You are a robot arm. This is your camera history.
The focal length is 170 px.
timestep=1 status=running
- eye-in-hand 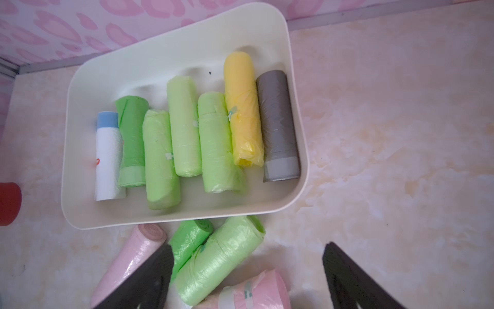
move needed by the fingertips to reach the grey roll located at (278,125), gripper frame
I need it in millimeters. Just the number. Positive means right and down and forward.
+45, -16, +168

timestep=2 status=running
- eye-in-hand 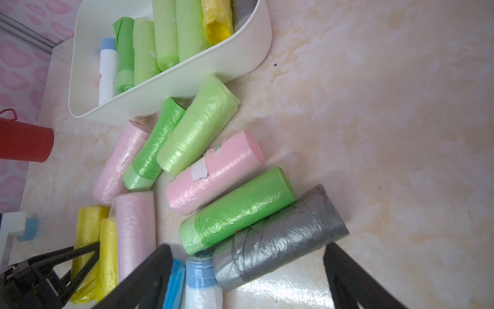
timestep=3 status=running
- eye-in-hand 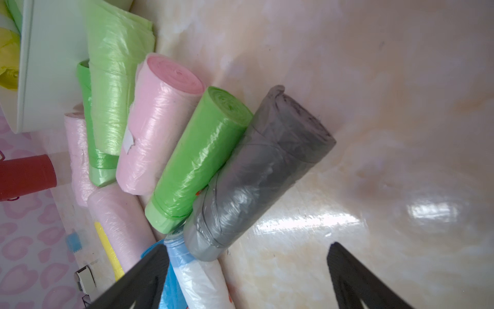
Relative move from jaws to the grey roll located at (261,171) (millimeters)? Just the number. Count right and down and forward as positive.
+10, -31, +30

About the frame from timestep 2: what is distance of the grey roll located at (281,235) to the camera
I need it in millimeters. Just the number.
173

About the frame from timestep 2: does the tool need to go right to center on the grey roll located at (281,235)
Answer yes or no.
yes

